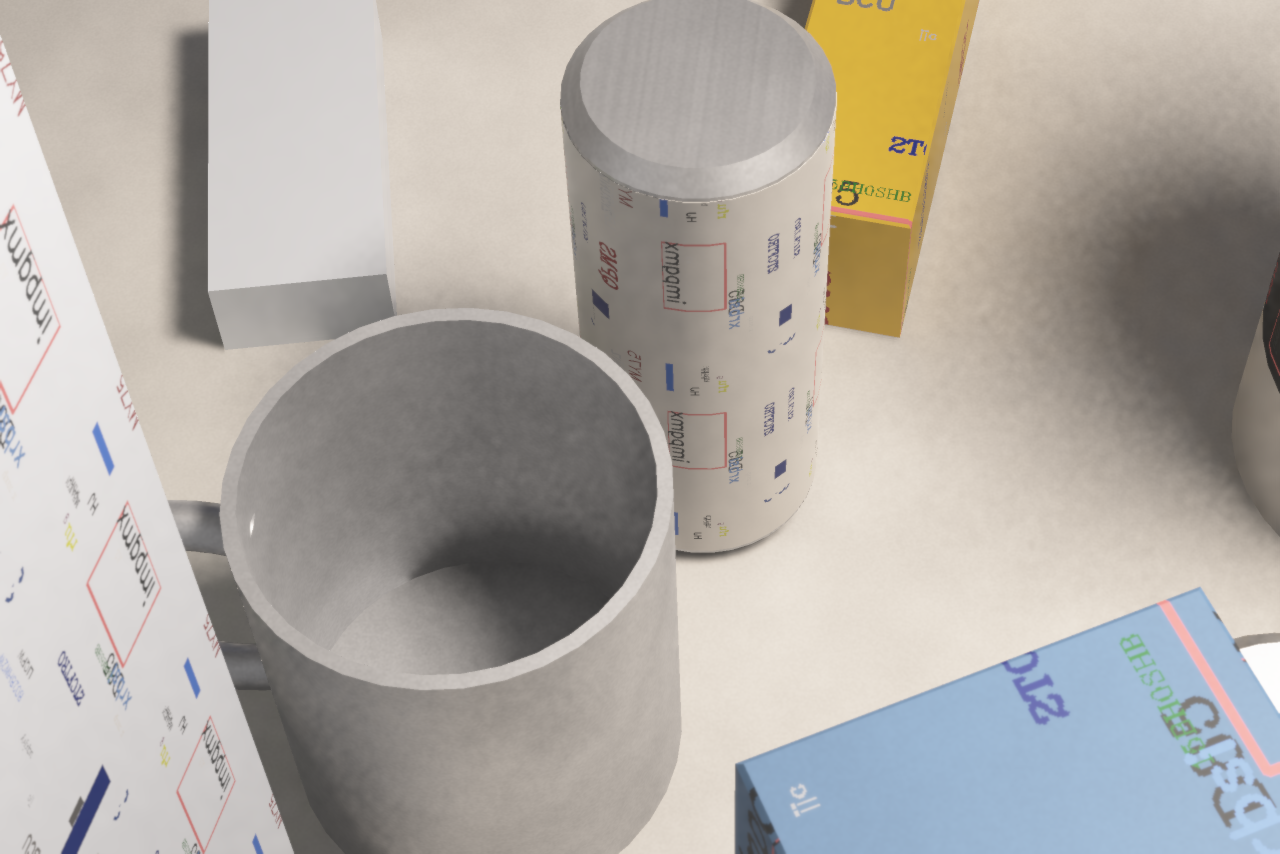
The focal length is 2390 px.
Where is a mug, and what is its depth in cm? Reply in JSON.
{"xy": [459, 563], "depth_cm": 54.7}
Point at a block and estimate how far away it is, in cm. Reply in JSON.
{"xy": [297, 171], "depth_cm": 59.0}
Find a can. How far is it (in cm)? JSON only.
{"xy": [708, 244], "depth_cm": 45.4}
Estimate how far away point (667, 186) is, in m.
0.443
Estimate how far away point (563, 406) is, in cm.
48.7
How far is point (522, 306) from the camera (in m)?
0.594
